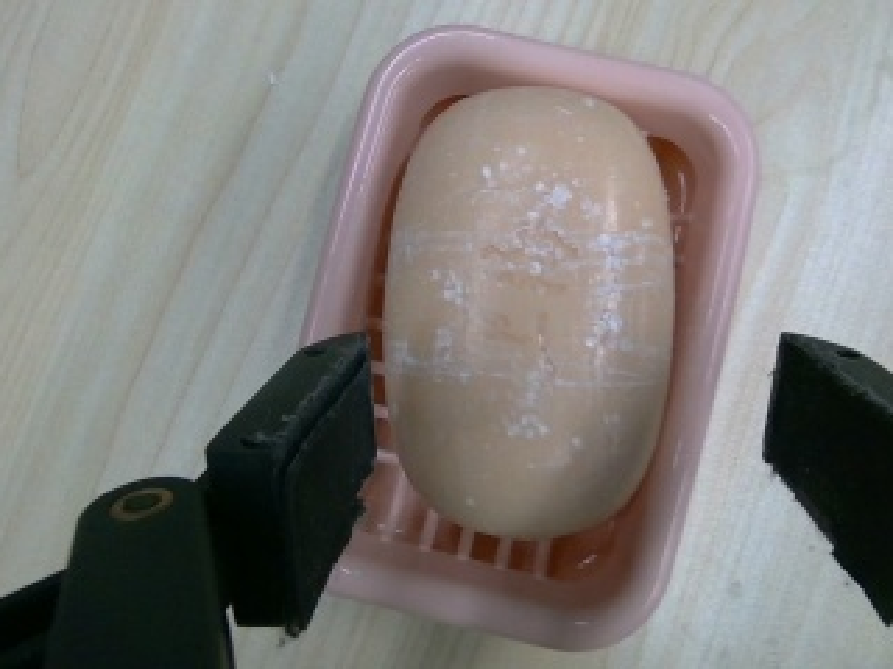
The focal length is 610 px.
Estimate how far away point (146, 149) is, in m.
0.16
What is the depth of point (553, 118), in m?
0.12
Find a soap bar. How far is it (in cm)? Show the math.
Position in the image: (528, 299)
Opposite edges: (515, 537), (542, 86)
Size in pixels = √((542 - 515)² + (537 - 86)²) = 452 px
True size ≈ 8.9 cm
Distance = focal length · true size / size in pixels = 610 · 8.9 / 452 = 12.0 cm
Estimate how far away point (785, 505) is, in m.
0.15
